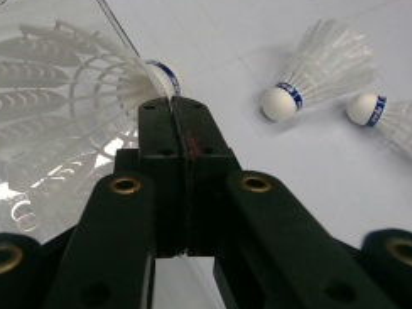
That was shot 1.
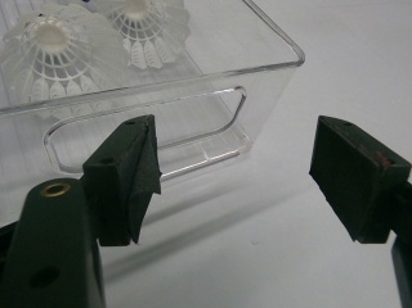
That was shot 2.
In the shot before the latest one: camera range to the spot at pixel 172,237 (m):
0.090
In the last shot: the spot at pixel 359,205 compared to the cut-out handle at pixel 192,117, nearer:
spot at pixel 359,205
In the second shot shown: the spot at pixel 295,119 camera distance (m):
0.227
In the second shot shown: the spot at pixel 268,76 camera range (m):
0.128
